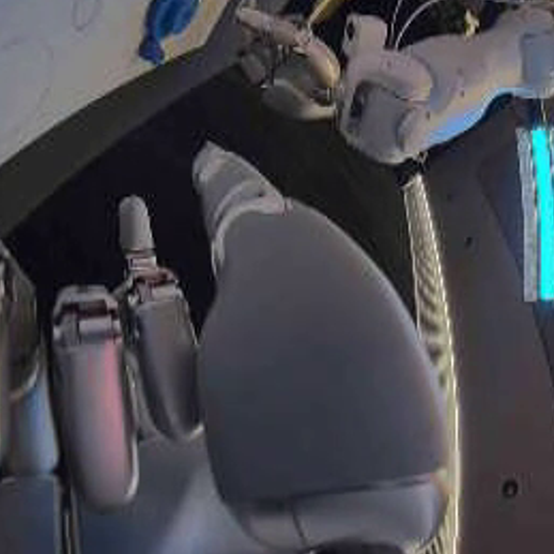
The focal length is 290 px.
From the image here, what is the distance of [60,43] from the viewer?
120 millimetres

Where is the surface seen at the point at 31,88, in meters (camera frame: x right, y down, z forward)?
(-0.148, -0.095, 0.120)

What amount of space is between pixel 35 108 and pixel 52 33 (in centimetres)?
5.1

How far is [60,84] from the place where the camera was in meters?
0.146

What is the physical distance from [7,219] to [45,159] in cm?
6.2

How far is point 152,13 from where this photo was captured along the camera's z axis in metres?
0.180

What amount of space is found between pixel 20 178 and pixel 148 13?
0.160 metres

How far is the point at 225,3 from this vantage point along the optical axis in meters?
0.303

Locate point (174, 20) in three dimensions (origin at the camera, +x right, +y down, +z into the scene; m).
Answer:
(-0.080, -0.176, 0.197)

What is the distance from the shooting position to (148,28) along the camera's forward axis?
19.2cm

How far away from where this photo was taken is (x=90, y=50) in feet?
0.498

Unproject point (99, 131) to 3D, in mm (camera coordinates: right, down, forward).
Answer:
(-199, -135, 271)

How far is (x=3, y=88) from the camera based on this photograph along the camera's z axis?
0.097 m

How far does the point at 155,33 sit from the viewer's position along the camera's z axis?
7.73 inches

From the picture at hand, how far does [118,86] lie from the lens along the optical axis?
240 millimetres
